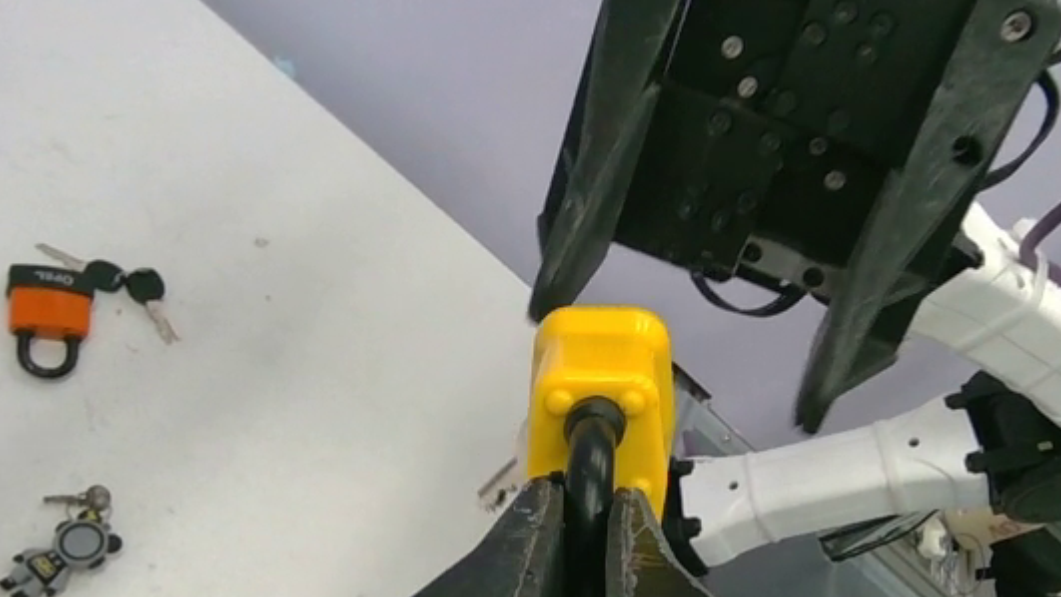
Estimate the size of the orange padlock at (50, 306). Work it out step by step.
Real size ≈ 7.0 cm
Edges: (50, 266), (50, 378)
Size in the image = 378 − 266 = 112 px
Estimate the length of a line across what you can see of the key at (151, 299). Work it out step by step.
Real size ≈ 5.5 cm
Edges: (136, 269), (173, 342)
Size in the image = √((173 − 136)² + (342 − 269)²) = 82 px
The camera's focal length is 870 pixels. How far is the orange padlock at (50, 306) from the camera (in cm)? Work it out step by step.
Depth = focal length × real size / size in the image = 870 × 7.0 / 112 = 54.4 cm
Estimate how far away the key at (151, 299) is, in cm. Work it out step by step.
Depth = focal length × real size / size in the image = 870 × 5.5 / 82 = 58.4 cm
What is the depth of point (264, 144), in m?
0.730
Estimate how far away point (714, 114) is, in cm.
24.1
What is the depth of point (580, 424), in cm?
15.0
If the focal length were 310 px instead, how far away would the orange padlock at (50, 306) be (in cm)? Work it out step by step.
Depth = focal length × real size / size in the image = 310 × 7.0 / 112 = 19.4 cm
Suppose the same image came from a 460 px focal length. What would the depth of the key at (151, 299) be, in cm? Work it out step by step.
Depth = focal length × real size / size in the image = 460 × 5.5 / 82 = 30.9 cm
